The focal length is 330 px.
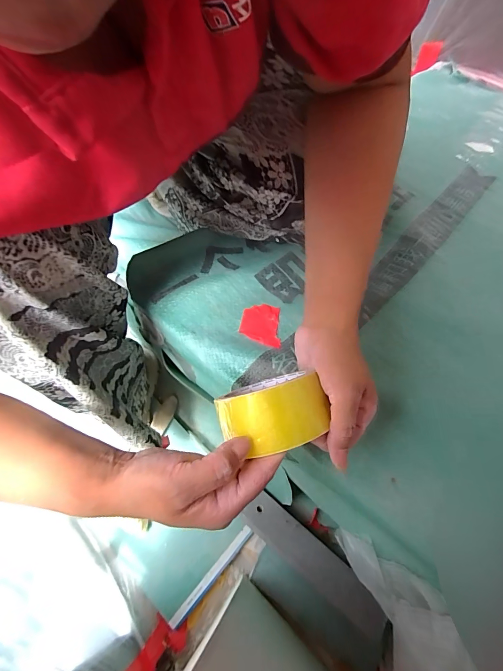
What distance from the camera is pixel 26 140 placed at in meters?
0.138

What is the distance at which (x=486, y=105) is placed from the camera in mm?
656

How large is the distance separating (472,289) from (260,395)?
0.331 meters

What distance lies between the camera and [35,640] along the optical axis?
371mm

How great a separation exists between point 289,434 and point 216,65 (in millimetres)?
252

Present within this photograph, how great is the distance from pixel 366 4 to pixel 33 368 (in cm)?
37.6

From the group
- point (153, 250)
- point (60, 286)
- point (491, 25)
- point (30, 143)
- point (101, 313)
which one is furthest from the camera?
point (491, 25)

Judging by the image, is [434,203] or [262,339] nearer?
[262,339]

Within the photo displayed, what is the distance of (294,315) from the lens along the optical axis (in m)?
0.415

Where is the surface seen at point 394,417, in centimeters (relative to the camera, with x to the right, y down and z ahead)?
(15.0, 8.4, 34.4)

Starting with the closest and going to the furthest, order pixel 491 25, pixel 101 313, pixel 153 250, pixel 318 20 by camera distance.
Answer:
pixel 318 20, pixel 101 313, pixel 153 250, pixel 491 25

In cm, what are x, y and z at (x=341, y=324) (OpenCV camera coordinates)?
(7.3, -0.9, 26.3)

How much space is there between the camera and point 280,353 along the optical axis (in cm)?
38.1

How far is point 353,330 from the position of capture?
266 millimetres

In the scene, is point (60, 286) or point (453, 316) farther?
point (453, 316)

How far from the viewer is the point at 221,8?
0.596 feet

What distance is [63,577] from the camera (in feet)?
1.435

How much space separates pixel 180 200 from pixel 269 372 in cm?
31.3

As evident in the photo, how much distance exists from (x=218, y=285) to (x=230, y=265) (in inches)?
1.77

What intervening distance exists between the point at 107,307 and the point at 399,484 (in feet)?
1.135

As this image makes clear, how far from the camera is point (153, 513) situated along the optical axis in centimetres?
22.2

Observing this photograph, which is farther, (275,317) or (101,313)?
(275,317)

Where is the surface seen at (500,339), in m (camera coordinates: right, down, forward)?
(0.293, 0.004, 0.379)
